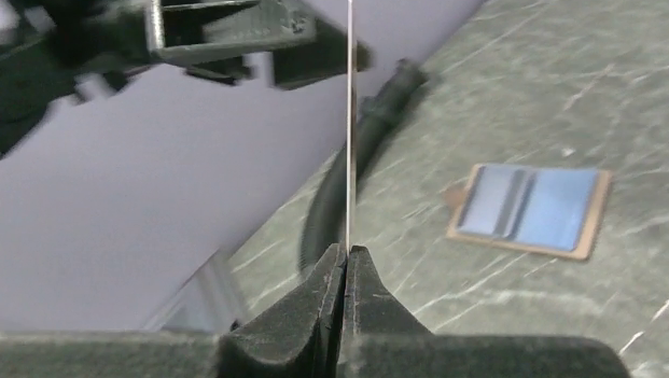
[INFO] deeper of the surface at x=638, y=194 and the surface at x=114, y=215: surface at x=114, y=215
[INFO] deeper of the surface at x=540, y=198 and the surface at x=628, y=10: surface at x=628, y=10
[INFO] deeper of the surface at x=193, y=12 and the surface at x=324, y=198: surface at x=324, y=198
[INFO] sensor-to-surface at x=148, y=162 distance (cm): 68.2
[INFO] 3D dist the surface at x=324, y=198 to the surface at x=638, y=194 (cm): 38.0
